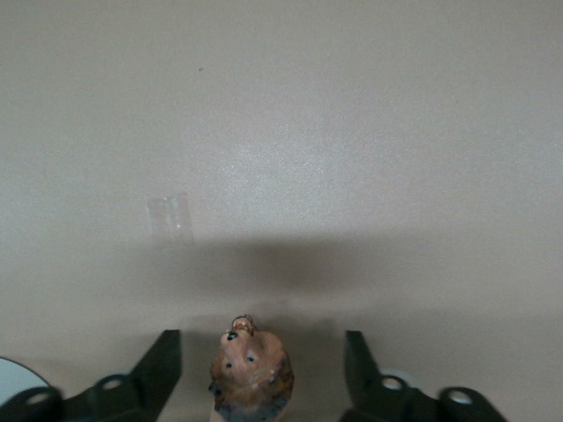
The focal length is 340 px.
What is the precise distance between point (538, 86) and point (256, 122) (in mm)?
152

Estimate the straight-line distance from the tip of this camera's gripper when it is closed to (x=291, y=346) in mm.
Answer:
27

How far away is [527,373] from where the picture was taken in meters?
0.182

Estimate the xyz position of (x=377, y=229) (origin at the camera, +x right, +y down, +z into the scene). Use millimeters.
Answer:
(50, 8, 183)

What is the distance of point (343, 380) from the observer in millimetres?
184

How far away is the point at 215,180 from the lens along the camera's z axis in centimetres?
18.4

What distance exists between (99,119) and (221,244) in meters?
0.096

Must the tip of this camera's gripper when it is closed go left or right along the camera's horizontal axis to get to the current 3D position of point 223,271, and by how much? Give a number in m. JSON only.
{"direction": "left", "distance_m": 0.022}

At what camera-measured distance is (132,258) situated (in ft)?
0.607

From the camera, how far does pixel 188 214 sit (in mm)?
184

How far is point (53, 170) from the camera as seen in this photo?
18.5 centimetres

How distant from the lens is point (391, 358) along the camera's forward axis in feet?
0.601

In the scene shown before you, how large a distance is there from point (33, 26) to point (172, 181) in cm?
11.4

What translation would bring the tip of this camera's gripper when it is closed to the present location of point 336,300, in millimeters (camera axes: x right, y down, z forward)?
(38, -16, 19)

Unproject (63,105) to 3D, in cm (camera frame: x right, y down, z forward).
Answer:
(-12.1, -6.0, 18.5)

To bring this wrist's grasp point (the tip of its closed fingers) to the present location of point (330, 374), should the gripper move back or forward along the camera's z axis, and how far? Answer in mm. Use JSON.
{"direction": "forward", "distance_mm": 20}

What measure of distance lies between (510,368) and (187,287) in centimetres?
18.0

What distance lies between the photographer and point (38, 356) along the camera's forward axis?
0.612ft

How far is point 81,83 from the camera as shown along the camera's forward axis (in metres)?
0.185

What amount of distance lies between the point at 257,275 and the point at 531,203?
152 mm

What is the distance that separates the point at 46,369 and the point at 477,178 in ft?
0.844

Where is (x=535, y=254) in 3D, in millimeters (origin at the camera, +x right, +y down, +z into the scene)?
(135, 21, 181)
